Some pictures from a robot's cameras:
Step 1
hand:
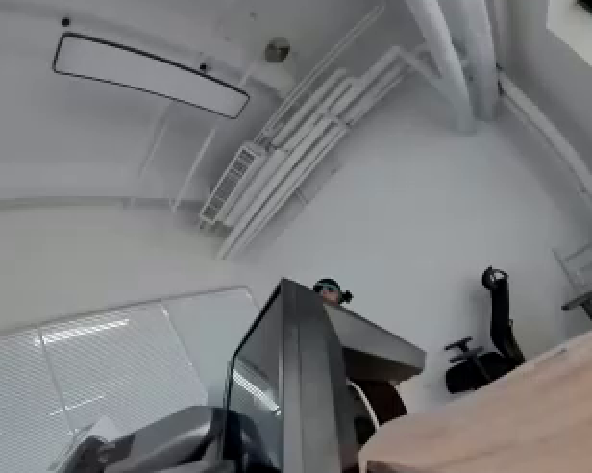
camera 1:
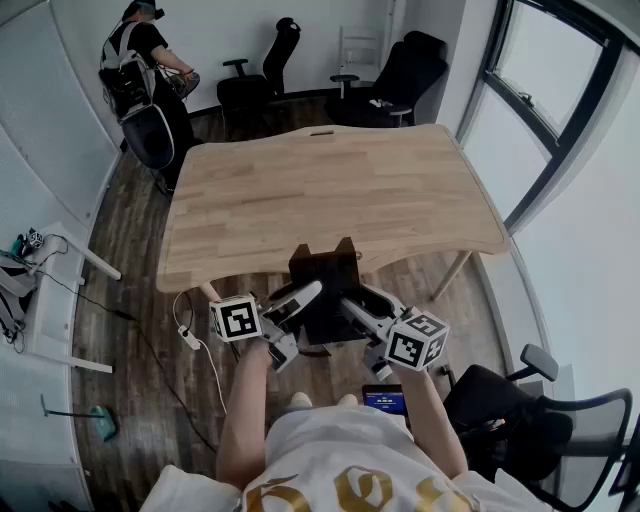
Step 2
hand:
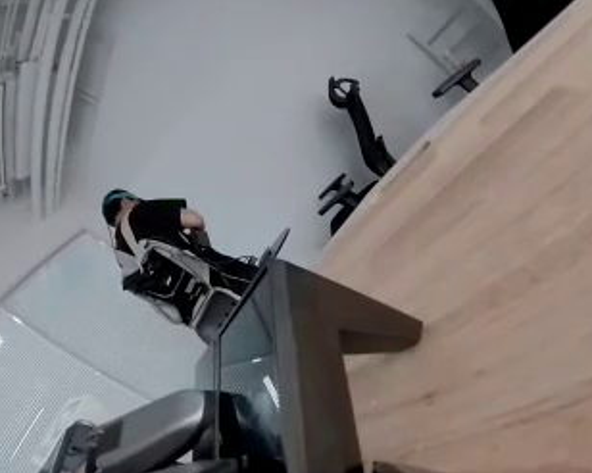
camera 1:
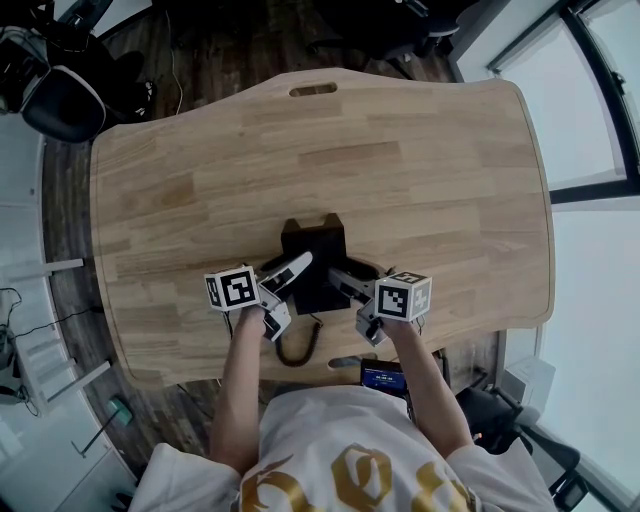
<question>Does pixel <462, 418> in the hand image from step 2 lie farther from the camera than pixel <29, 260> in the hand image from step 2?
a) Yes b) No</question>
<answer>b</answer>
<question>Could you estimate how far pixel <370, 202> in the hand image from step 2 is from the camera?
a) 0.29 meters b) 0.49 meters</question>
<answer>b</answer>
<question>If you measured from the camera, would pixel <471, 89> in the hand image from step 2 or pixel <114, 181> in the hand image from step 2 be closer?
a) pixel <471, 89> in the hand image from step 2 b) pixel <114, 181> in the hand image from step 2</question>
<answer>a</answer>
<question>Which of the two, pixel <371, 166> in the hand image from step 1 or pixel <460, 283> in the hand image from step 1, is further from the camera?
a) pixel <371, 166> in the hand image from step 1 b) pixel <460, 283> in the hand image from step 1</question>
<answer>a</answer>
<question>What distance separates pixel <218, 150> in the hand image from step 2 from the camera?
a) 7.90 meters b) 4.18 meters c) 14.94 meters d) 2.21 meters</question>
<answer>d</answer>
